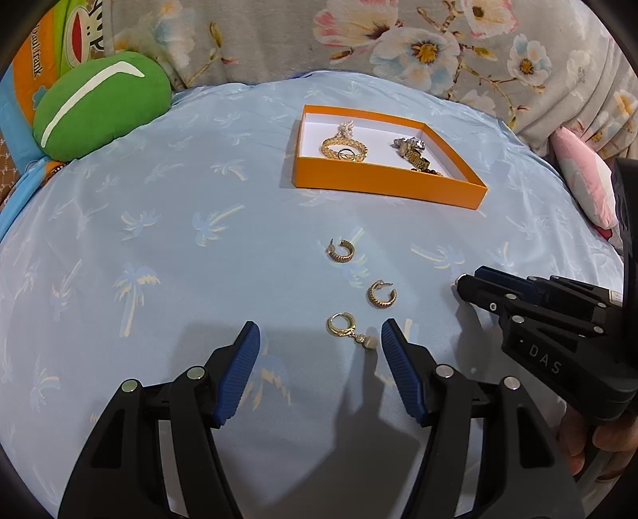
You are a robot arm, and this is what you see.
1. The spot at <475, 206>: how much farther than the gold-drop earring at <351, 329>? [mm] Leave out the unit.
101
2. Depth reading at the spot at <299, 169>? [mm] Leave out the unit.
207
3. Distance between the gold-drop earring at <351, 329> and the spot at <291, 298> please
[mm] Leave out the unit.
40
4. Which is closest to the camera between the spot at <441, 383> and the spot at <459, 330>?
spot at <441, 383>
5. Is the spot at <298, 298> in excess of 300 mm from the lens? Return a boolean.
False
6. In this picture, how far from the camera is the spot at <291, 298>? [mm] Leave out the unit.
145
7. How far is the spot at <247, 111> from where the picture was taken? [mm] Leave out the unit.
353
